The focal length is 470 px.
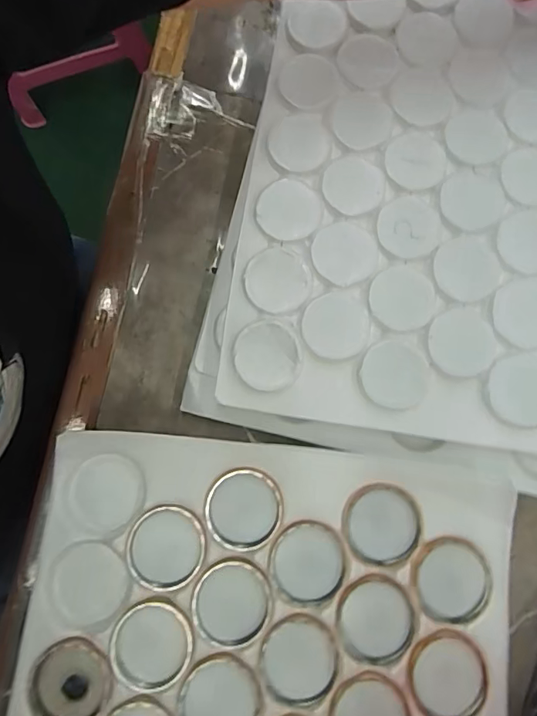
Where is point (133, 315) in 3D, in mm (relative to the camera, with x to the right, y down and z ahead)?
(-106, -38, 382)

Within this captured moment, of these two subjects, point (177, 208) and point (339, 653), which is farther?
point (177, 208)

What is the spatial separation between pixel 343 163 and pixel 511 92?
15.7 centimetres

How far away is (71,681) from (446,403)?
0.302 m

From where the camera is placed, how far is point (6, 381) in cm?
29.5

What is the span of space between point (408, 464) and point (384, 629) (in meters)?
0.102

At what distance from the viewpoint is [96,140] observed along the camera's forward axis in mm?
1026

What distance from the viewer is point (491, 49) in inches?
13.81

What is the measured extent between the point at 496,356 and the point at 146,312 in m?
0.271

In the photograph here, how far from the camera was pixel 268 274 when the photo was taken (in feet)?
1.149

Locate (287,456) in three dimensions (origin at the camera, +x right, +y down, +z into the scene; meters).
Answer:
(0.015, 0.062, 0.338)

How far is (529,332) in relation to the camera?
34.2 cm

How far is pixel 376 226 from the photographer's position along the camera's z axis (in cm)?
35.0

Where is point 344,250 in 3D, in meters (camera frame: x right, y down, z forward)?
(0.060, -0.085, 0.351)

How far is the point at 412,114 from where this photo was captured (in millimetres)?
350

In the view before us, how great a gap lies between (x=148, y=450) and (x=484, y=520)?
22.7 centimetres

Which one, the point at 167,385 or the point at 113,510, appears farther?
the point at 167,385

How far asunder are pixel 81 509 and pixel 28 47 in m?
0.279

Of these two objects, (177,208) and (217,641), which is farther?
(177,208)

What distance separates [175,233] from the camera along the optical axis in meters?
0.383

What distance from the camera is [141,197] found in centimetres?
38.5
